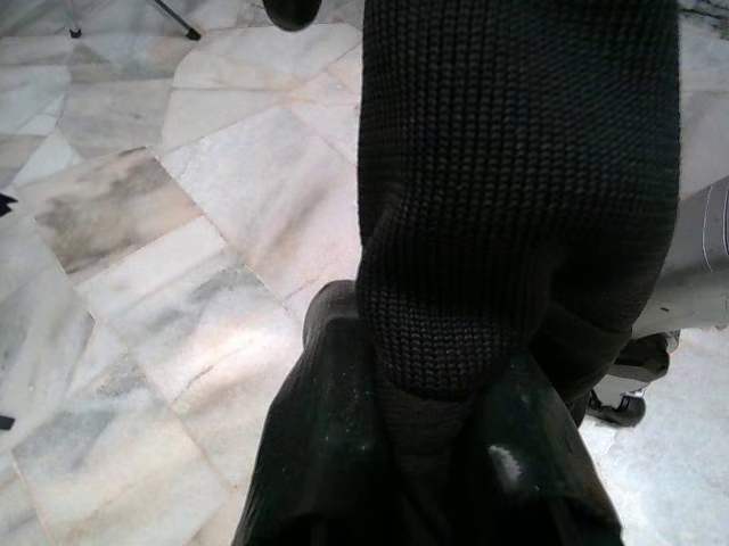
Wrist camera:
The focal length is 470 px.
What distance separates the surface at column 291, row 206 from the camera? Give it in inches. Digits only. 38
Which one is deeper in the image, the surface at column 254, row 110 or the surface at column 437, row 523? surface at column 254, row 110
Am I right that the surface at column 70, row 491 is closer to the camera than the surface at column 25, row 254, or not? Yes
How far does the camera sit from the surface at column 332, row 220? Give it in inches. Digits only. 37
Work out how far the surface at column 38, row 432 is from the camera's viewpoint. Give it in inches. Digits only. 33
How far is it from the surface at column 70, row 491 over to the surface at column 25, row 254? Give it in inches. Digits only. 21
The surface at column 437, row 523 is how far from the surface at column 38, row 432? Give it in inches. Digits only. 40
